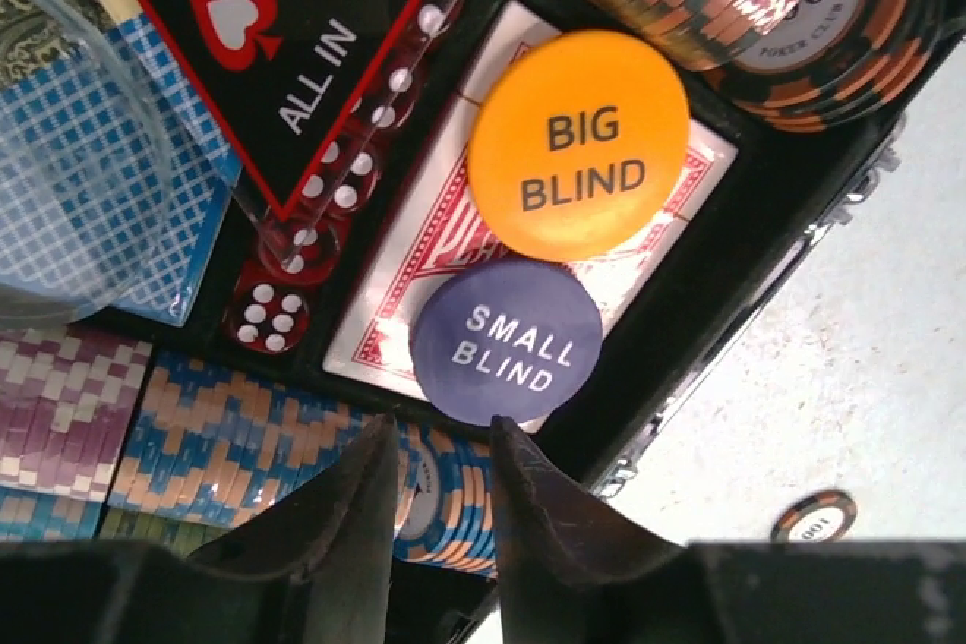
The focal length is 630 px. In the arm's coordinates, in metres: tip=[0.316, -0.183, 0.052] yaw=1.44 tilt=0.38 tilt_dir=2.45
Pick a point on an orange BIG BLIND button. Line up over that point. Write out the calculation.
Orange BIG BLIND button: pixel (580, 135)
Going straight down, the gripper lands at: (432, 399)
Error right in the image ≈ 0.032 m
Error up in the image ≈ 0.064 m
Image right, in the arm's axes = (cos(yaw), sin(yaw)) = (cos(1.44), sin(1.44)) = (0.130, 0.991)
Image up, in the arm's axes = (-sin(yaw), cos(yaw)) = (-0.991, 0.130)
Move = error right · image right + error up · image up = 0.032 · (0.130, 0.991) + 0.064 · (-0.991, 0.130) = (-0.059, 0.040) m
Target = tip + move = (0.316, -0.183) + (-0.059, 0.040) = (0.257, -0.143) m
Distance to move = √((-0.059)² + 0.040²) = 0.071 m
Lined up already (within 0.02 m)? 0.071 ≥ 0.02, so no
